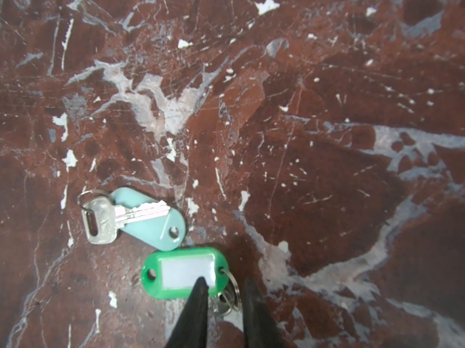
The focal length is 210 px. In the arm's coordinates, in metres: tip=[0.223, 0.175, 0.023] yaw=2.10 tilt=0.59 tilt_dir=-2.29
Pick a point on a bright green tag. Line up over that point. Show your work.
Bright green tag: pixel (172, 269)
Where the gripper would land: (225, 275)
Gap right in the picture ~ -0.027 m
Gap up in the picture ~ 0.001 m
Picture right, in the arm's axes = (cos(yaw), sin(yaw)) = (cos(2.10), sin(2.10)) = (-0.505, 0.863)
Picture up, in the arm's axes = (-sin(yaw), cos(yaw)) = (-0.863, -0.505)
Move = gap right * picture right + gap up * picture up = -0.027 * (-0.505, 0.863) + 0.001 * (-0.863, -0.505) = (0.013, -0.024) m
Target = tip + move = (0.223, 0.175) + (0.013, -0.024) = (0.236, 0.151) m
Length of the move = sqrt(0.013**2 + (-0.024)**2) = 0.027 m
Lined up before moving (within 0.02 m)? 0.027 >= 0.02, so no
